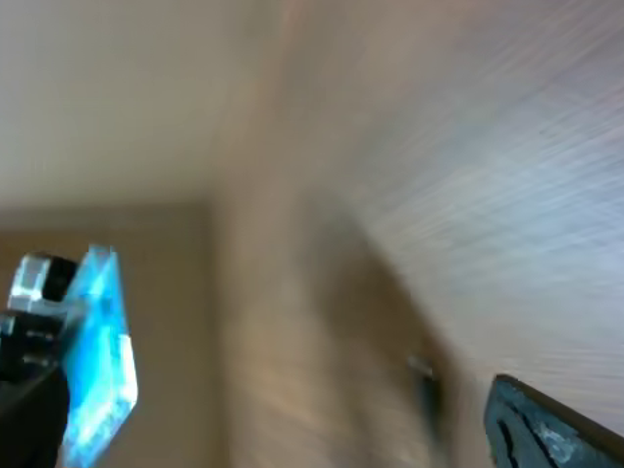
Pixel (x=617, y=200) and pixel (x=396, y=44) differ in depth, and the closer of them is pixel (x=617, y=200).
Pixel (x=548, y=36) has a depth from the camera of 13.9 cm.
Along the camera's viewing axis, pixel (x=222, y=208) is 63.4 cm out.
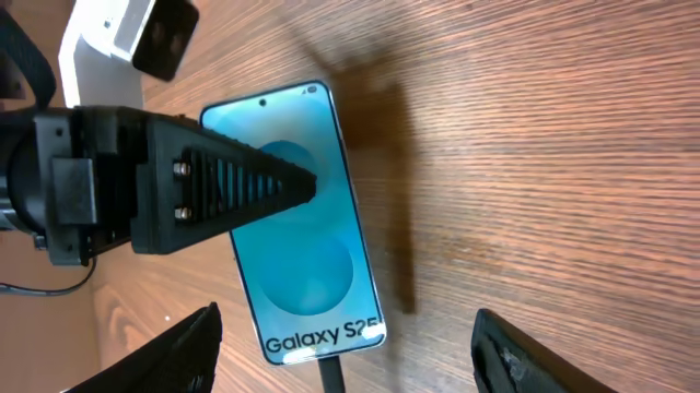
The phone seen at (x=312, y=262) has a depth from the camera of 18.8 cm.
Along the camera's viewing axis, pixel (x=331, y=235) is 18.9 cm out.
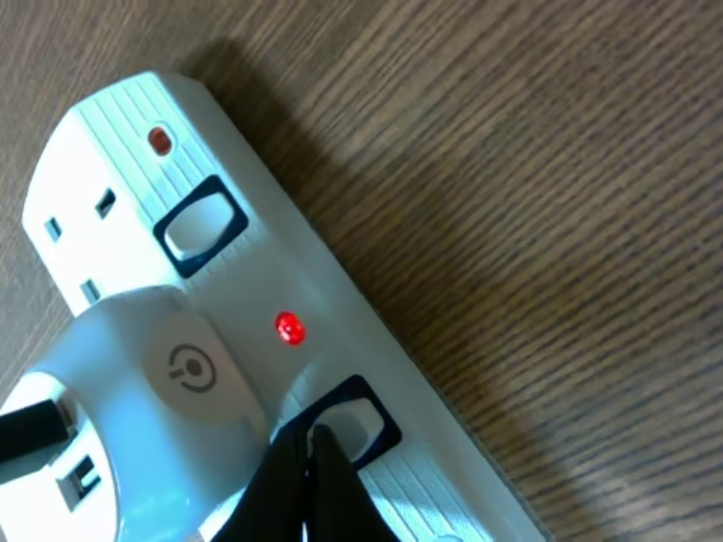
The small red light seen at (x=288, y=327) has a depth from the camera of 9.9 cm.
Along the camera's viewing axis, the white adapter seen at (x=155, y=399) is 7.3 cm out.
